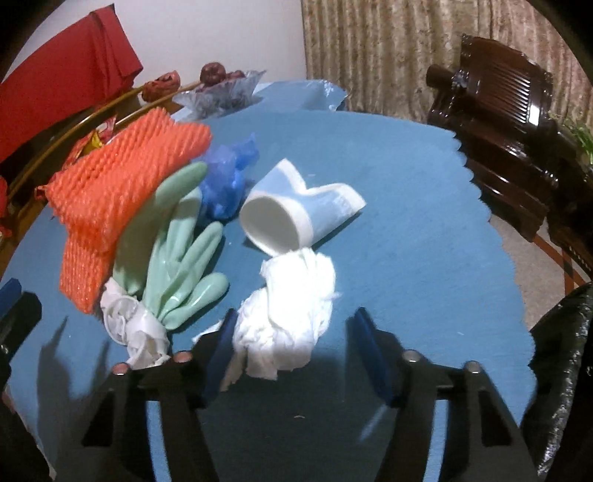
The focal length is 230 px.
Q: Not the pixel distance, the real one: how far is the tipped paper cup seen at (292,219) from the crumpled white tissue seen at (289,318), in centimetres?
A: Measured point to point, the tipped paper cup seen at (292,219) and the crumpled white tissue seen at (289,318) are 5.6 cm apart.
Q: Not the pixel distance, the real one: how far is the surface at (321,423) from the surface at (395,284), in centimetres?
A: Measured point to point, the surface at (321,423) and the surface at (395,284) are 9.7 cm apart.
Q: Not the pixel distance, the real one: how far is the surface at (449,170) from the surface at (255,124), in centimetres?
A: Measured point to point, the surface at (449,170) and the surface at (255,124) are 31.1 cm apart.
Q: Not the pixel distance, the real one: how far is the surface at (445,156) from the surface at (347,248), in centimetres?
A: Measured point to point, the surface at (445,156) and the surface at (347,248) are 21.9 cm apart.
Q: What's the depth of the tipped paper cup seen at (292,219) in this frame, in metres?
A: Relative to the camera, the tipped paper cup seen at (292,219) sits at a depth of 0.128 m.
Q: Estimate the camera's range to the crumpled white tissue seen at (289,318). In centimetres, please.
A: The range from the camera to the crumpled white tissue seen at (289,318) is 9.9 cm.
